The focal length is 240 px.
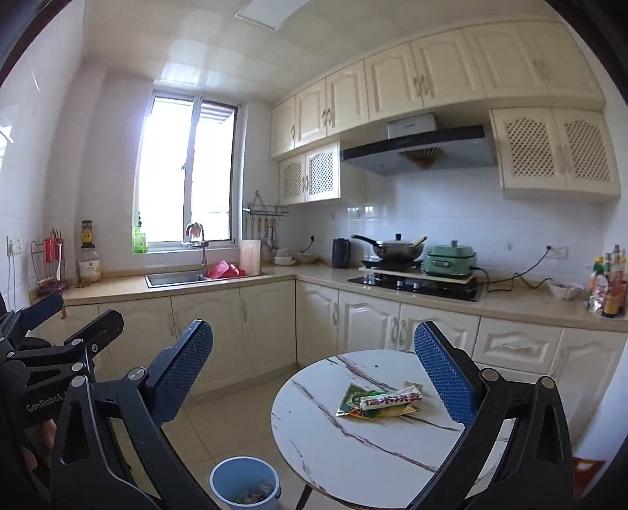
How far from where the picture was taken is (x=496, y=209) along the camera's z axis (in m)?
1.186

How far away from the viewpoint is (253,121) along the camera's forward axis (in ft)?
6.799

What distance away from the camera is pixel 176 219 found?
1789 mm

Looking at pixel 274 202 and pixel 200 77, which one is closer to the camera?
pixel 200 77

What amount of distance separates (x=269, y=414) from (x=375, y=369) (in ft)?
3.254

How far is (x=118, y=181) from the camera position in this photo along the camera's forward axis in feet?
4.356

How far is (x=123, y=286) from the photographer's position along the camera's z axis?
108.4 cm

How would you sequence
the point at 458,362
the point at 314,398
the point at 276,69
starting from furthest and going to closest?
the point at 276,69 → the point at 314,398 → the point at 458,362

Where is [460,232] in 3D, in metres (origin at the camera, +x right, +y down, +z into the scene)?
(0.984, -0.137, 1.386)

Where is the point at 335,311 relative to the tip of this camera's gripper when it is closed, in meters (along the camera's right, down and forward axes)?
(0.147, 0.317, 1.322)

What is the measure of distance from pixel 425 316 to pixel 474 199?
87.2 centimetres

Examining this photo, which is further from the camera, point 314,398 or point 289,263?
point 289,263

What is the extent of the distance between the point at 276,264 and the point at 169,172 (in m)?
1.240

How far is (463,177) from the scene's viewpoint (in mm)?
1333

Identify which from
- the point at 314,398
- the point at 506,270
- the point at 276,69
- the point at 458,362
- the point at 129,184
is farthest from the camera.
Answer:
the point at 276,69

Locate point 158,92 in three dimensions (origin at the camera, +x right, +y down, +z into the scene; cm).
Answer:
(-136.2, -143.9, 149.9)

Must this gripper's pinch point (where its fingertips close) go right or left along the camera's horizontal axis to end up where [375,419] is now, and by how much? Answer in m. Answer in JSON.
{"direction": "right", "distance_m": 0.133}

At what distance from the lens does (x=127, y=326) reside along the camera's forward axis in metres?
0.961

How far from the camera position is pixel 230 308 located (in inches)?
54.64

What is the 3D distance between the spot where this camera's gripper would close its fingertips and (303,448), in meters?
0.384

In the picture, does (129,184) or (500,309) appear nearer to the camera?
(500,309)

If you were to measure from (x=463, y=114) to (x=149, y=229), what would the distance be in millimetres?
2301

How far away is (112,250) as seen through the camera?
4.348 feet

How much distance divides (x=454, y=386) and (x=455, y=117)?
1.493m

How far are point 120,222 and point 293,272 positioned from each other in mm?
1376

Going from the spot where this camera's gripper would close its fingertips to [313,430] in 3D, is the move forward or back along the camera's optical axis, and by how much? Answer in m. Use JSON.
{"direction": "forward", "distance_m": 0.262}

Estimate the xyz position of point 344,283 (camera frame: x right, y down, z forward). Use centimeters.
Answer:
(19.0, 17.4, 139.0)
